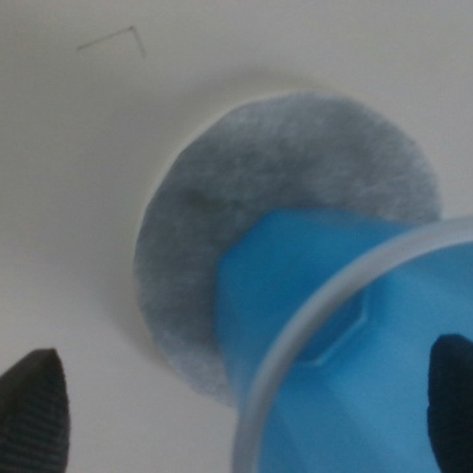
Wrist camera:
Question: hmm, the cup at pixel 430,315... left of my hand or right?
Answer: right

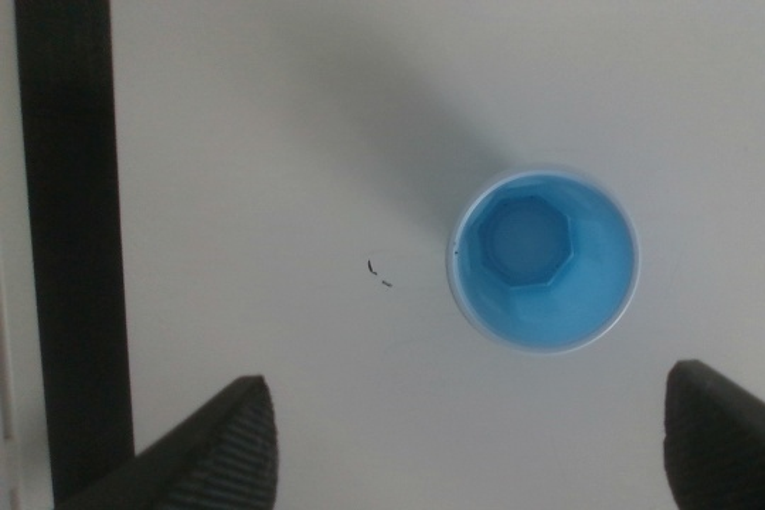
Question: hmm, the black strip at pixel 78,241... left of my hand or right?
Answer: left

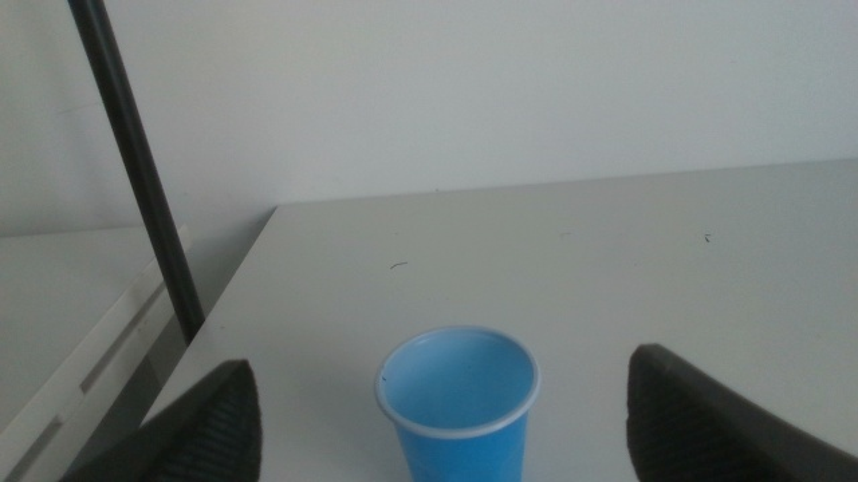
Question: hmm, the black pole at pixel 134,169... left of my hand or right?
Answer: left

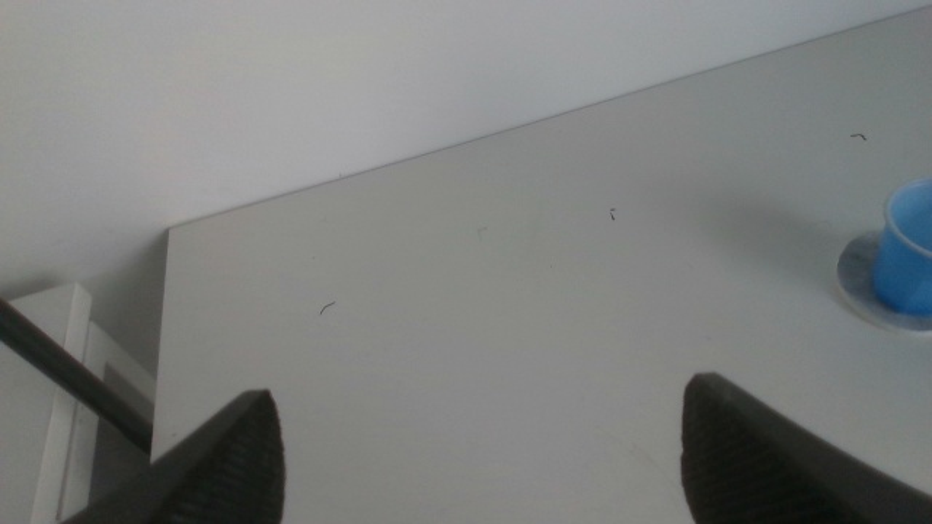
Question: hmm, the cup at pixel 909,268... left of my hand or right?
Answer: right

